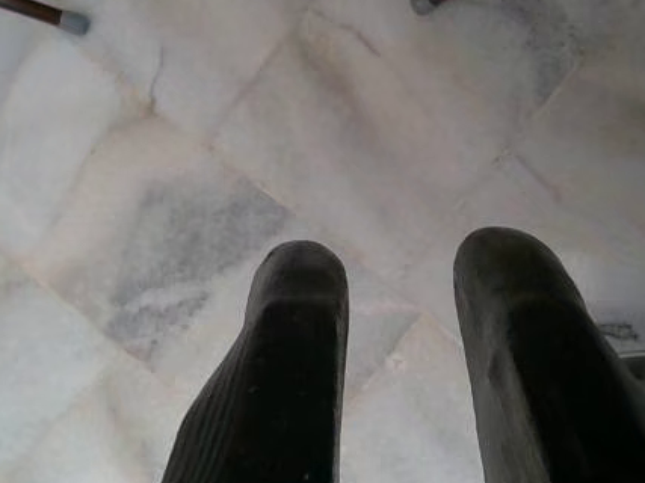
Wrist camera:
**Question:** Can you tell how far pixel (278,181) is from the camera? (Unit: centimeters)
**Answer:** In camera coordinates, pixel (278,181) has a depth of 70.9 centimeters.

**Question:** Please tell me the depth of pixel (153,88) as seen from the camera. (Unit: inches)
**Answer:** The distance from the camera to pixel (153,88) is 29.9 inches.

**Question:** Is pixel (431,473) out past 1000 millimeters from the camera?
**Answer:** no

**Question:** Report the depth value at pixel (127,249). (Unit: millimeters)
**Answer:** Pixel (127,249) lies at roughly 753 millimeters from the camera.

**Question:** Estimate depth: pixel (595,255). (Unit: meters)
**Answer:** The distance from the camera to pixel (595,255) is 0.623 meters.

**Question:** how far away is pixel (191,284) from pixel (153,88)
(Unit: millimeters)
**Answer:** Measured in 3D, the distance from pixel (153,88) to pixel (191,284) is 239 millimeters.

